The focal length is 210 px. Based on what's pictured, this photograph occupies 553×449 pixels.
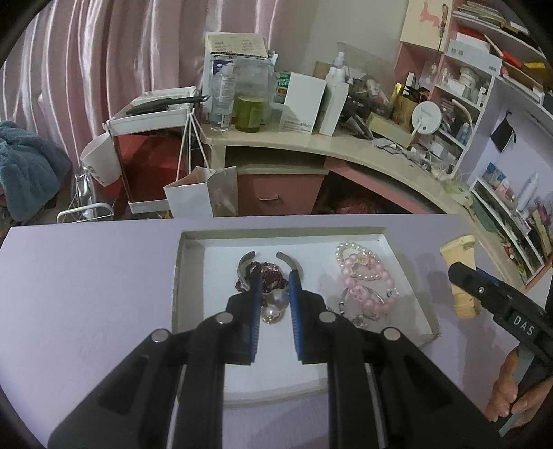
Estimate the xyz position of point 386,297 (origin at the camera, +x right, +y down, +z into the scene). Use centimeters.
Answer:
(14.5, 9.4, 24.1)

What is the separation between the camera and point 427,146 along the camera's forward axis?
29.64 inches

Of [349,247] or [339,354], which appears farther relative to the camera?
[349,247]

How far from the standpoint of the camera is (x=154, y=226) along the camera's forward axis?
0.851ft

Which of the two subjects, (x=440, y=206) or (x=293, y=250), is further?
(x=440, y=206)

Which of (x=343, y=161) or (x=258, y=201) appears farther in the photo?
(x=258, y=201)

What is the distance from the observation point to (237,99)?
49.1 cm

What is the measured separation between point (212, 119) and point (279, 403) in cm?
59.7

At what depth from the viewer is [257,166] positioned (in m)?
0.603

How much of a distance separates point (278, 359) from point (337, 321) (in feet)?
0.465

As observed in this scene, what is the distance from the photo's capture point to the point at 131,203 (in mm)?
506

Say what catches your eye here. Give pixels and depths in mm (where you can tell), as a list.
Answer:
- lilac table (86, 276)
- pearl-like bead (268, 312): 205 mm
- curved silver cuff (243, 272): 229 mm
- small silver ball (278, 298)
- shallow white tray (194, 249): 242 mm

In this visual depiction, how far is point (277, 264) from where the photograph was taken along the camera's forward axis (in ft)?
0.827

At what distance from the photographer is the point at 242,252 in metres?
0.256

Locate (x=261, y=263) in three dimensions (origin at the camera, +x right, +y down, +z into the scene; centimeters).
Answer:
(-1.7, 4.4, 24.9)

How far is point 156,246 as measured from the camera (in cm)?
23.8

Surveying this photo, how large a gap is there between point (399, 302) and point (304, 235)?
0.163 meters

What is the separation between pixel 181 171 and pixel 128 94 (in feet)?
1.652
